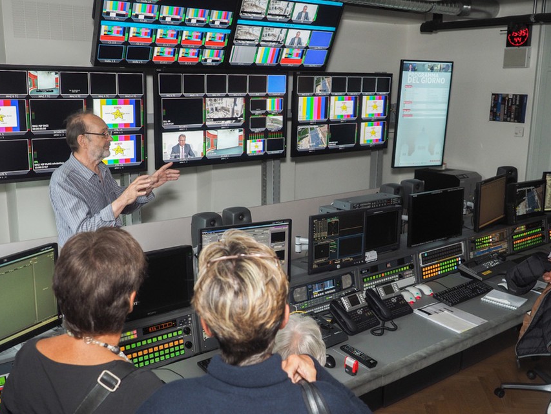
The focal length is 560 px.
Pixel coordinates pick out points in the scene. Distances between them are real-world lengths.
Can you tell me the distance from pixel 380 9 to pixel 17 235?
4192mm

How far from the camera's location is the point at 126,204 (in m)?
2.84

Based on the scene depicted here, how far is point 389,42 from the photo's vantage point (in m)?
6.27

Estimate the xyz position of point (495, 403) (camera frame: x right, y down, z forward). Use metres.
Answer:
(1.26, 1.12, 3.17)

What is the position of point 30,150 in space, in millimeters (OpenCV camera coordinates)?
(-1668, -384, 3802)

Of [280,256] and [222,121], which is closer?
[280,256]

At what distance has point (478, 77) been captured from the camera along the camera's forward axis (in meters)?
5.88

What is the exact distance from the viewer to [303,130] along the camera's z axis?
497cm

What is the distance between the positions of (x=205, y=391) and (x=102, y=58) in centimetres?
346

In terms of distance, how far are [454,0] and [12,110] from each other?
13.6ft

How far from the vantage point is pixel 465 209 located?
13.7 ft

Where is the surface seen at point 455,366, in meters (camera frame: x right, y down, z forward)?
(1.13, 1.00, 3.48)

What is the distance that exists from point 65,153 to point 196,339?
85.2 inches

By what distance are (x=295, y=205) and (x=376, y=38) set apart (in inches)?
146

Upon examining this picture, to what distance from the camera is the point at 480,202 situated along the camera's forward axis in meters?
3.57

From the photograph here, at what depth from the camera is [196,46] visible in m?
4.37

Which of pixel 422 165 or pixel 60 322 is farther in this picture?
pixel 422 165

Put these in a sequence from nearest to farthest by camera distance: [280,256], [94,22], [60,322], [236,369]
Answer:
[236,369] < [60,322] < [280,256] < [94,22]

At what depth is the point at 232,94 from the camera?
15.2 ft

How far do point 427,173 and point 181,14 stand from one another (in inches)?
117

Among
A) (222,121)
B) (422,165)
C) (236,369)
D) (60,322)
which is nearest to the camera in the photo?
(236,369)

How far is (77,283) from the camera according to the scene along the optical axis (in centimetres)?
131

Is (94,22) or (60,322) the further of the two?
(94,22)
